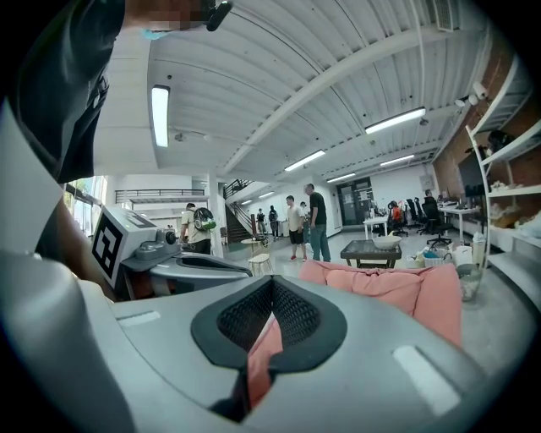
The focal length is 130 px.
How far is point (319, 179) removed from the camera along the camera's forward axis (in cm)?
517.5

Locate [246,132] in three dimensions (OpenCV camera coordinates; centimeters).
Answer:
(-53.6, -168.3, 235.5)

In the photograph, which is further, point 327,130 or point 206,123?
point 327,130

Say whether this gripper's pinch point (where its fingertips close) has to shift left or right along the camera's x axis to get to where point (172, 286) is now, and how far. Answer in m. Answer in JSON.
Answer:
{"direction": "left", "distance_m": 0.093}

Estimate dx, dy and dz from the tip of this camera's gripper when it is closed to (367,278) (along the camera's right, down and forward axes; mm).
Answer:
(370, 196, 285)

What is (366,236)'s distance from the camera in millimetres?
2871

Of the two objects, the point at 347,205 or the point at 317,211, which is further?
the point at 347,205

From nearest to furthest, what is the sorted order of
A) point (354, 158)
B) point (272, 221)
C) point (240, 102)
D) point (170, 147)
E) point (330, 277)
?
point (330, 277) < point (240, 102) < point (170, 147) < point (354, 158) < point (272, 221)

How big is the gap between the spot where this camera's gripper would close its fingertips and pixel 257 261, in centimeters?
214.1

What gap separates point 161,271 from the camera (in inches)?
3.84

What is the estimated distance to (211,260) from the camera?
0.519ft

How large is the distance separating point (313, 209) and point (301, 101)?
184.2 cm

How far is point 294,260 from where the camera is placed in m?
3.25

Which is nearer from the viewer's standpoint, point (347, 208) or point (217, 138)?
point (217, 138)

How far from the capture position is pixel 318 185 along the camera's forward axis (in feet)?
16.74

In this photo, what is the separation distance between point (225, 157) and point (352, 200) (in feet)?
18.18

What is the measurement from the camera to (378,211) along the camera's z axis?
3.62m

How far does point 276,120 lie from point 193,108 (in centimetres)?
137.4

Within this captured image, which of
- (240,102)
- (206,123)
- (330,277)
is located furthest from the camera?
(206,123)

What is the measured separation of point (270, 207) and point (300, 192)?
54.62 inches

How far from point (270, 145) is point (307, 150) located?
3.658 feet

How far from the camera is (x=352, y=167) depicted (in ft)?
14.89

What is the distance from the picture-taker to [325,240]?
2447 mm

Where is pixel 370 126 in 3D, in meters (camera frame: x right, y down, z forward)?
(1.791, -1.594, 1.712)

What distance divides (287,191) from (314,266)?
5.08 m

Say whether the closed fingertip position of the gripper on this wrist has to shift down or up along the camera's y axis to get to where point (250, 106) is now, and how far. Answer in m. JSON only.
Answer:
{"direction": "up", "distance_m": 1.792}

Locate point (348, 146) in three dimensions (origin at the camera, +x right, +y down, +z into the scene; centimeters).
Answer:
(210.9, -185.4, 299.2)
